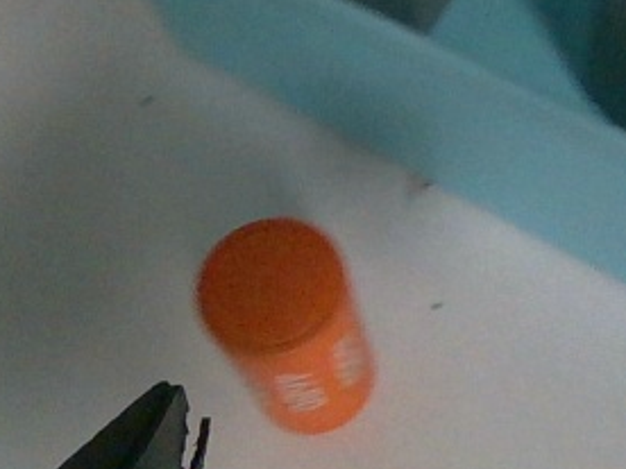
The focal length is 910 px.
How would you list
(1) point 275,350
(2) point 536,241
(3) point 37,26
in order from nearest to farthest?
(1) point 275,350 < (2) point 536,241 < (3) point 37,26

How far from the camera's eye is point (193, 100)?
0.424 metres

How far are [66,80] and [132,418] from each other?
372mm

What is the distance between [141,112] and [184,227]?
6.8 cm

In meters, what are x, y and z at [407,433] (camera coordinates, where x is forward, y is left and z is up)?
(0.332, -0.035, -0.073)

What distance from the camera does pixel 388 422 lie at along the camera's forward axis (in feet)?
1.103

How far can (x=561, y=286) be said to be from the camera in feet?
1.146

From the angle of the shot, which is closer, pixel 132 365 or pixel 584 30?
pixel 132 365

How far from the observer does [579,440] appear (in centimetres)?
32.0

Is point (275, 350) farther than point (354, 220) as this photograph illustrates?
No

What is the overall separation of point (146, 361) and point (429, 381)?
0.109 metres

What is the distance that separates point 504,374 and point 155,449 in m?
0.260

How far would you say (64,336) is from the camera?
372 mm

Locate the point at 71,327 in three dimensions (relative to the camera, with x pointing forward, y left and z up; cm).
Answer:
(37.3, 9.3, -3.6)

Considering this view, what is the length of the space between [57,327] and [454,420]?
0.526 feet

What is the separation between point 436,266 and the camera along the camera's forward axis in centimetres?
36.3

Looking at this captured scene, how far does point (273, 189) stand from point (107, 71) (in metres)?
0.110

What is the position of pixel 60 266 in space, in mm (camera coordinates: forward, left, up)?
(389, 102, -13)

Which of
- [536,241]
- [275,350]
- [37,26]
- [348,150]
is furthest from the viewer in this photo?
[37,26]

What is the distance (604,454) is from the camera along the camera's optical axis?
31.5 centimetres

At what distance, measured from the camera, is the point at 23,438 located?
0.353 metres

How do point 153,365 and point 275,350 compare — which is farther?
point 153,365

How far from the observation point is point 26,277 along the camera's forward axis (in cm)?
38.9
